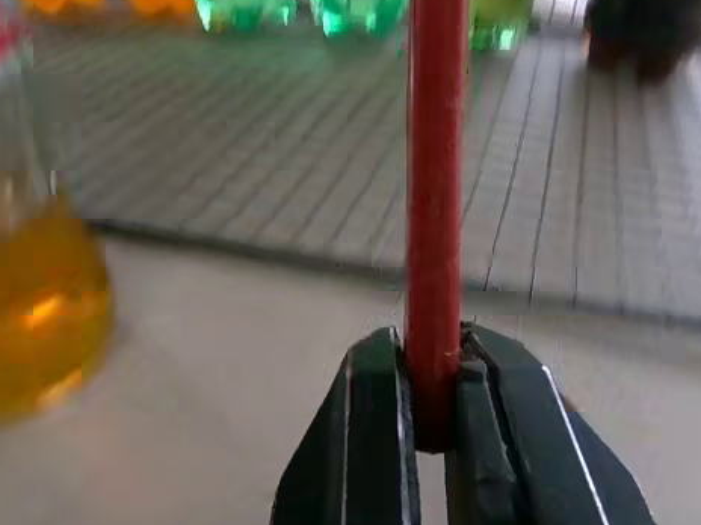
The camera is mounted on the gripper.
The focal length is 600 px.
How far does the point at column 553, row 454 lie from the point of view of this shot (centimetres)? around 6.3 cm
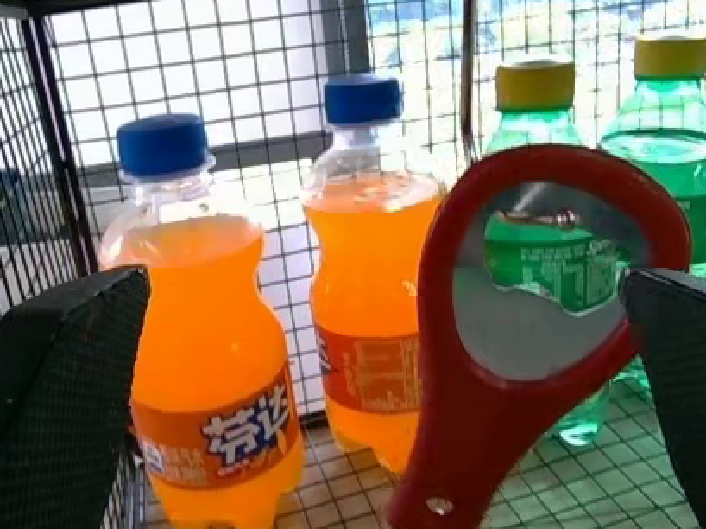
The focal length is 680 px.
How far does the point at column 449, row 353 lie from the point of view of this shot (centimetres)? around 14.9 cm
